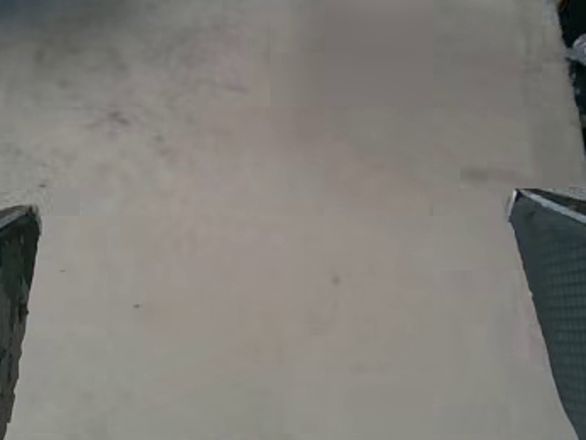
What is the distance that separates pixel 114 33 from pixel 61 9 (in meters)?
0.027

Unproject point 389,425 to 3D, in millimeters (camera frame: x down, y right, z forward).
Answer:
(52, 24, 177)

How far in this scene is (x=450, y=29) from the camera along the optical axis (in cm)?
31.8

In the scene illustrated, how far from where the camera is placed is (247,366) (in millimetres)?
182

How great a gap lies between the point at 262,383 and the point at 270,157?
0.087 meters

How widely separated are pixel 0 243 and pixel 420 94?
0.224 metres

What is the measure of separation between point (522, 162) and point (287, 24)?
11.3cm

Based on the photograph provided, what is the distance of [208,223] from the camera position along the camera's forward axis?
21.2 centimetres

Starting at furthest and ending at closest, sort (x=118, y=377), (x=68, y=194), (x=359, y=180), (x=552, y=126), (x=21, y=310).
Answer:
1. (x=552, y=126)
2. (x=359, y=180)
3. (x=68, y=194)
4. (x=118, y=377)
5. (x=21, y=310)

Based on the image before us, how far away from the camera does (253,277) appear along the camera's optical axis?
0.202m

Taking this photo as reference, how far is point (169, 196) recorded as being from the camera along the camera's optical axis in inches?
8.46

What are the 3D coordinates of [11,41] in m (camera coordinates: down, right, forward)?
(-0.070, -0.110, 0.248)

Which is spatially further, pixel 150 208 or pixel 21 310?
pixel 150 208

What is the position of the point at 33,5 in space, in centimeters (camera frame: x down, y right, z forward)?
(-9.0, -10.8, 26.6)

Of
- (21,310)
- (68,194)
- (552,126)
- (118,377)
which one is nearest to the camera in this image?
(21,310)

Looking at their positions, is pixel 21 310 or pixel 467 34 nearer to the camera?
pixel 21 310

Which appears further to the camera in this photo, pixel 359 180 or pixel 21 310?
pixel 359 180

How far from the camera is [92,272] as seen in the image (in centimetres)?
19.0

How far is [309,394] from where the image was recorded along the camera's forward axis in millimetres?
178

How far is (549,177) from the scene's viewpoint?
260 mm

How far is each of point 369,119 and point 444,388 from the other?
0.112 meters

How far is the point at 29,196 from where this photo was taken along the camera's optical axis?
20.2 cm

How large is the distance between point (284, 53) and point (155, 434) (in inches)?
6.69
